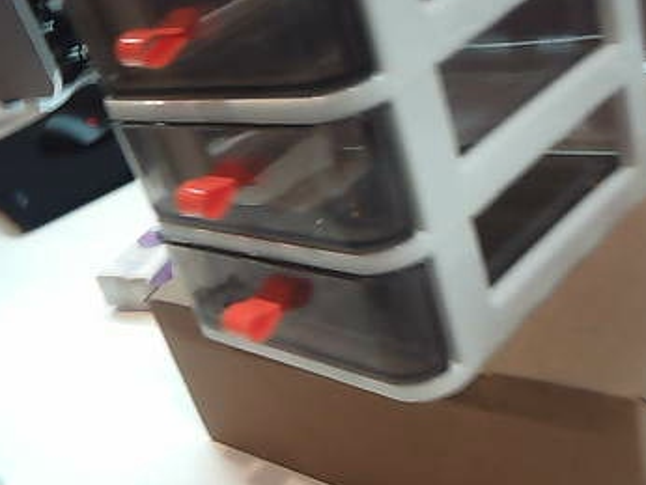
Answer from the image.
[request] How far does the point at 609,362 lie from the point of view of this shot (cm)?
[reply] 27.5 centimetres
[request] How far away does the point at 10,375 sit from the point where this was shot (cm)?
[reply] 57.9 centimetres
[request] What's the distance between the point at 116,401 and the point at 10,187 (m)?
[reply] 0.477 metres
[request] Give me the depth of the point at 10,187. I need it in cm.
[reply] 90.8 centimetres
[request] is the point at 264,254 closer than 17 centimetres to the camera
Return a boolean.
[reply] false
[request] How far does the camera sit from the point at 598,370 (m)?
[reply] 0.273 metres
